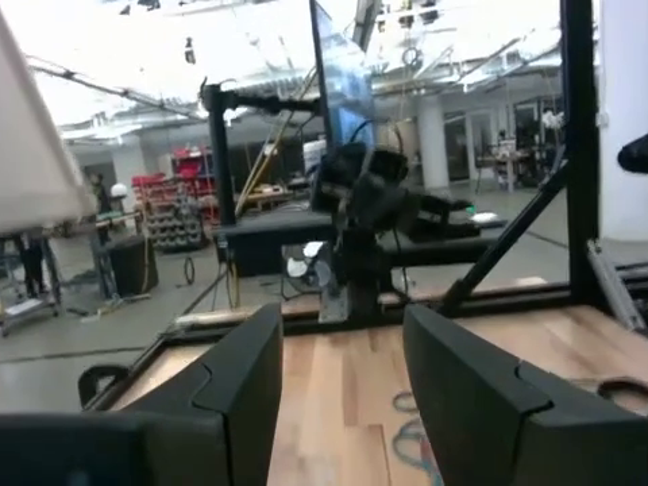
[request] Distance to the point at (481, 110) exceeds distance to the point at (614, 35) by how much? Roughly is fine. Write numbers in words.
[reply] five feet
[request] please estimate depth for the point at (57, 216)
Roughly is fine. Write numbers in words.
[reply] one foot
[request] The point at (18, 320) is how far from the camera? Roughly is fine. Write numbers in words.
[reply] twelve feet
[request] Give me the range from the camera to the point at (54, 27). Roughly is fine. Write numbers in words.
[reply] thirteen feet
